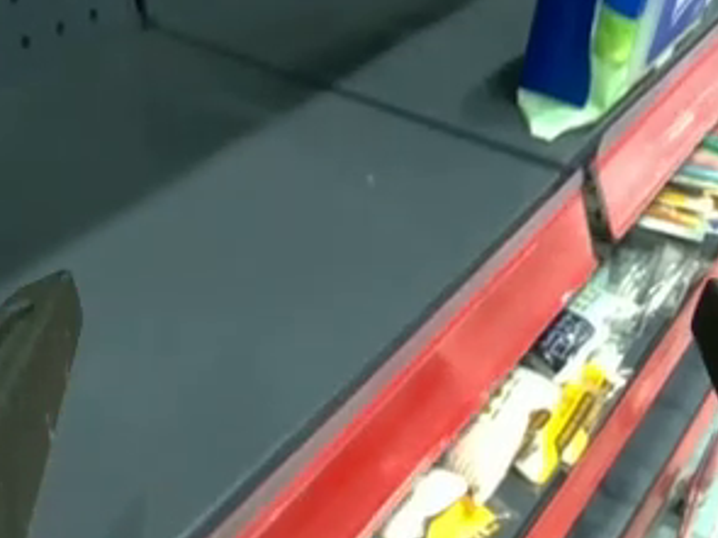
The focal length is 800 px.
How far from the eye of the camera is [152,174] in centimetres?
38.7

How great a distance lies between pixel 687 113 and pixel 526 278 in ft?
0.599

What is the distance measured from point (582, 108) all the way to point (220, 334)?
223 mm

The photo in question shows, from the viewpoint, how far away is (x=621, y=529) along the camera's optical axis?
1.141 m

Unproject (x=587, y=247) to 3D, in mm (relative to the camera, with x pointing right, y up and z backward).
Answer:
(108, 10, -387)

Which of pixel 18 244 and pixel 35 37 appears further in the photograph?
pixel 35 37

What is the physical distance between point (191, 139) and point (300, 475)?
0.219 m

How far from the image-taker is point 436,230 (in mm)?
346

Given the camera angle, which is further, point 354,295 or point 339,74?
point 339,74

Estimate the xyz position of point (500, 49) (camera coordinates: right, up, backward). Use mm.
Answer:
(82, 129, -490)

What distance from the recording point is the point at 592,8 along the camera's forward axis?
37.8 centimetres

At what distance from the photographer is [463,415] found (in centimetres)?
31.5

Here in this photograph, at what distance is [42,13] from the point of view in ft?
1.567

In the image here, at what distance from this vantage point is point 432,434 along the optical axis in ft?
0.990

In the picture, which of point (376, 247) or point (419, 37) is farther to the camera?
point (419, 37)

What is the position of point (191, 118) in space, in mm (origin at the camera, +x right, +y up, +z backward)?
(-91, 80, -432)

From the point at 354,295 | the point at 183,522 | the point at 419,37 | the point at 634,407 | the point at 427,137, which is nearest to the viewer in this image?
the point at 183,522

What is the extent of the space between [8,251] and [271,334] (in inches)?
5.17

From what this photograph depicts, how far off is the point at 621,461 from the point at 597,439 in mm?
489

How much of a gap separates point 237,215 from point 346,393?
0.119 m

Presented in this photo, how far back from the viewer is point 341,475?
263 millimetres

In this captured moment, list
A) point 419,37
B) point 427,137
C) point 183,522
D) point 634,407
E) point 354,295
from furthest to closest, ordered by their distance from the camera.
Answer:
point 634,407 → point 419,37 → point 427,137 → point 354,295 → point 183,522

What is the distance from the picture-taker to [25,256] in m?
0.338
